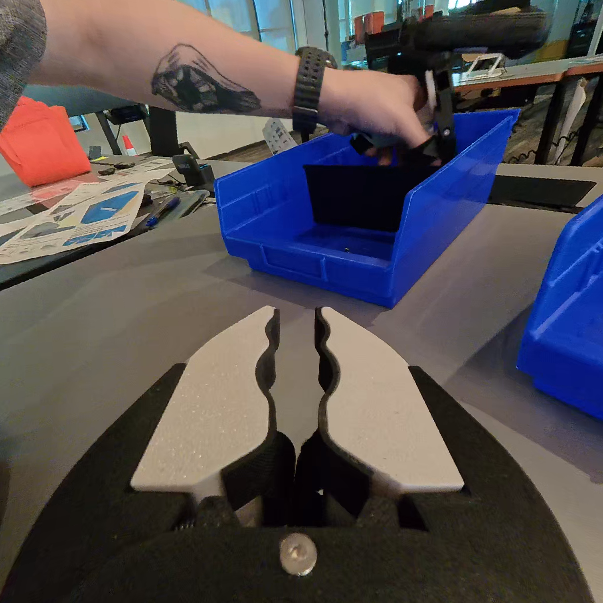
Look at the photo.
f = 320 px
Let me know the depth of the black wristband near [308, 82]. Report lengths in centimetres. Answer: 34.0 centimetres
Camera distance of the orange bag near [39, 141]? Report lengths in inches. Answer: 56.4 inches
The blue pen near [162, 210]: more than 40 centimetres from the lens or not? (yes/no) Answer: Yes
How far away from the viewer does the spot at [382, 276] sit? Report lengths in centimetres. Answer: 25.4 centimetres
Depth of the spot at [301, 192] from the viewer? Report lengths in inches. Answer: 17.2 inches
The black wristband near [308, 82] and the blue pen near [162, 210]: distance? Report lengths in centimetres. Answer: 46.2 centimetres
